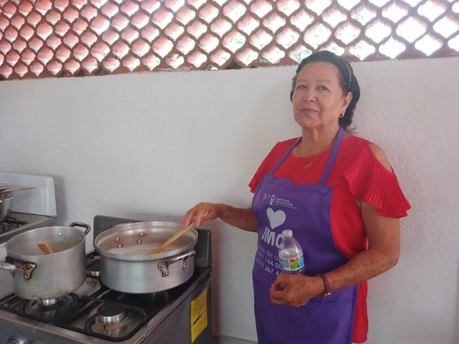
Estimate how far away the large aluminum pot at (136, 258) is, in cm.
93.1
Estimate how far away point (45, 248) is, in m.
0.936
